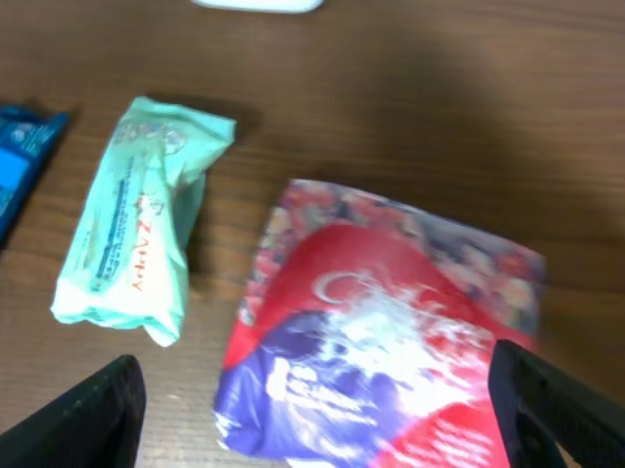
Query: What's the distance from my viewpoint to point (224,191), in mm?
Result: That's 244 millimetres.
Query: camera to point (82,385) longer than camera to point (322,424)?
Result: nope
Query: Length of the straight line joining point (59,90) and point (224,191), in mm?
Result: Straight line: 119 millimetres.
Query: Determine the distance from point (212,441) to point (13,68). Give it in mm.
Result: approx 248 millimetres
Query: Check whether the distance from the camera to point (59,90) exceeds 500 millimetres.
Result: nope
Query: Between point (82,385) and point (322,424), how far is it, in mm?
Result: Around 113 millimetres, point to point.
